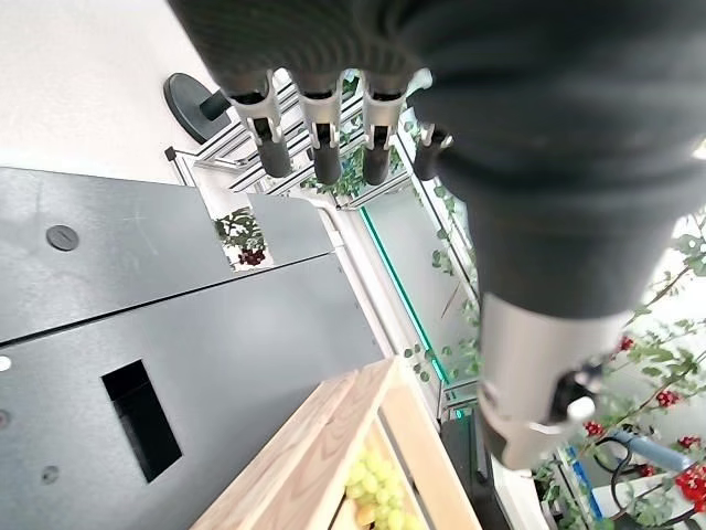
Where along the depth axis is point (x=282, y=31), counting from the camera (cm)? 6.9 cm.
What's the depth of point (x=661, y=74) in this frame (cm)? 4.4 cm.
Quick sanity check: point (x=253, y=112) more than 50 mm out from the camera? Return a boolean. True
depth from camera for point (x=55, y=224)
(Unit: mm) 256 mm.
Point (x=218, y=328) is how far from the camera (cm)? 37.4 cm.
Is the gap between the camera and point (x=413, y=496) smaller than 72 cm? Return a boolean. True
